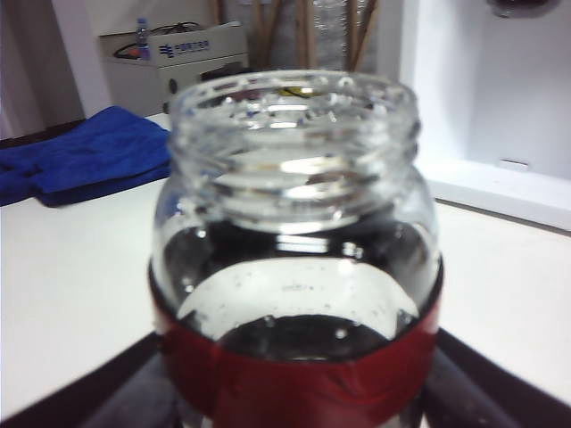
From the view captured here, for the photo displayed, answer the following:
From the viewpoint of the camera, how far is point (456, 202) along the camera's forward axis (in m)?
0.31

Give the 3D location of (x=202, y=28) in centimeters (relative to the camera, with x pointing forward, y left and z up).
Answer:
(187.6, 40.7, 84.8)

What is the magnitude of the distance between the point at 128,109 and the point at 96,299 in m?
1.84

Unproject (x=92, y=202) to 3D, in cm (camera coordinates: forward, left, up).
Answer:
(35.0, 17.0, 0.9)

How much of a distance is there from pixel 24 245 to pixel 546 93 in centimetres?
38.3

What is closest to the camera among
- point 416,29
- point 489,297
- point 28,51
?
point 489,297

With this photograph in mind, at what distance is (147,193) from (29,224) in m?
0.09

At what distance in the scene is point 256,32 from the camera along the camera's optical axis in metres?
2.10

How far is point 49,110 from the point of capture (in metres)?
3.66

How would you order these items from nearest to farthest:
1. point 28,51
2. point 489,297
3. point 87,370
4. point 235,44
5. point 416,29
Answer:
point 87,370, point 489,297, point 416,29, point 235,44, point 28,51

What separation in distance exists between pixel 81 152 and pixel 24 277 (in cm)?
14.4

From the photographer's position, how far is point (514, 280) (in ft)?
0.75

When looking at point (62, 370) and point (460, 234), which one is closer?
point (62, 370)

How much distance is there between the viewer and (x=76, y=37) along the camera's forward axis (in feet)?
6.25

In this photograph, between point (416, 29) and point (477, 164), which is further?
point (477, 164)

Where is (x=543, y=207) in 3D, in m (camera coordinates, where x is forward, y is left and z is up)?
(0.268, -0.167, 0.004)

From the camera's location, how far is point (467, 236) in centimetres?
26.9

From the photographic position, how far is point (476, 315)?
0.679 feet

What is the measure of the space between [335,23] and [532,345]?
2.46 metres

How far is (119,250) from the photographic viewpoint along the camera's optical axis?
0.28 m

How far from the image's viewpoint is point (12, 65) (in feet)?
10.97

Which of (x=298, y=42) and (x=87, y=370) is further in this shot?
(x=298, y=42)

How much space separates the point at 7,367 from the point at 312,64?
2.28 m
